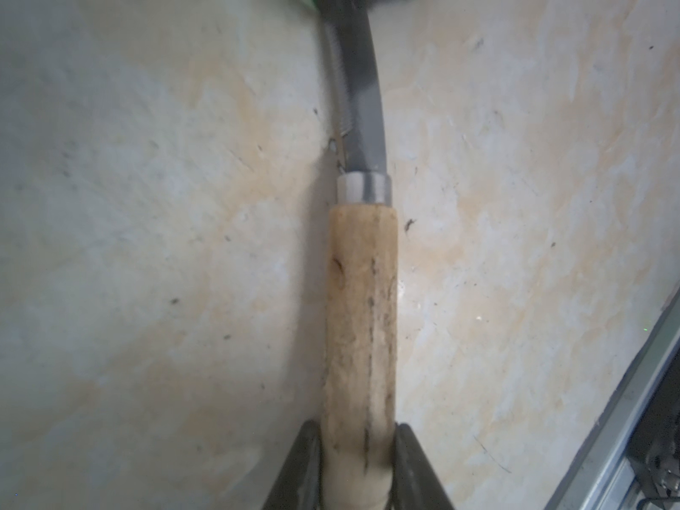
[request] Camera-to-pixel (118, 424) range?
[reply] 3 inches
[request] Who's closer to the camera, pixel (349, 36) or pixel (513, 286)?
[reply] pixel (349, 36)
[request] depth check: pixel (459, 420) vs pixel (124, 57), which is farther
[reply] pixel (459, 420)
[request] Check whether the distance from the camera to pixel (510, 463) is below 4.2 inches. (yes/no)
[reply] no
